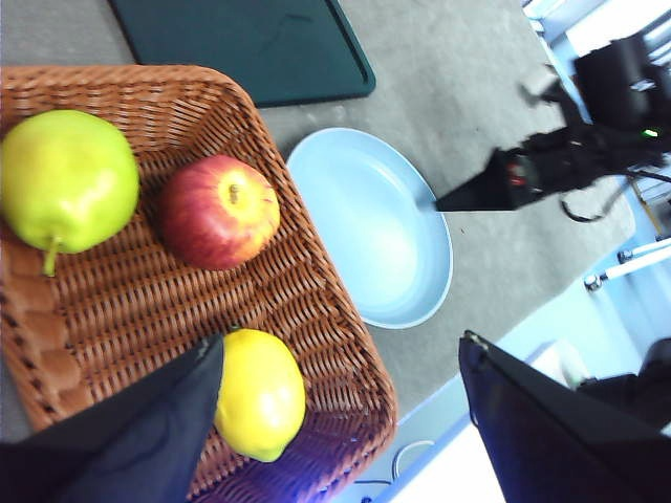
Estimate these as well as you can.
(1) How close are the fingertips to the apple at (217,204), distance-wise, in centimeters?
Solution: Around 17.9 cm.
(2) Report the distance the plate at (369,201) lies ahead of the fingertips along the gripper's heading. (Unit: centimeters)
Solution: Around 35.6 cm.
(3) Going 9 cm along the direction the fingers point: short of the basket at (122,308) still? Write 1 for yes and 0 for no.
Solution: 1
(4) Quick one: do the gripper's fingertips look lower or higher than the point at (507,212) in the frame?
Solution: Lower.
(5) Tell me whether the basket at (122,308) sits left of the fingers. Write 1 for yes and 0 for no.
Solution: 1
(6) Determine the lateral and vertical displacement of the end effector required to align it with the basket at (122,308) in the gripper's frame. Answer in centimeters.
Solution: Left 13.7 cm; down 6.5 cm.
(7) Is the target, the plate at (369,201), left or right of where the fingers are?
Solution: Right.
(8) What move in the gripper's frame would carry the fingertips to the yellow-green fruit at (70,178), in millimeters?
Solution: Left 139 mm; up 21 mm; forward 127 mm.
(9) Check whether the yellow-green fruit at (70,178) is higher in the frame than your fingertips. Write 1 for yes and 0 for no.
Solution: 1.
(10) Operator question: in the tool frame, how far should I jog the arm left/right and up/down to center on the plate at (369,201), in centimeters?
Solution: Right 2.7 cm; down 4.9 cm.
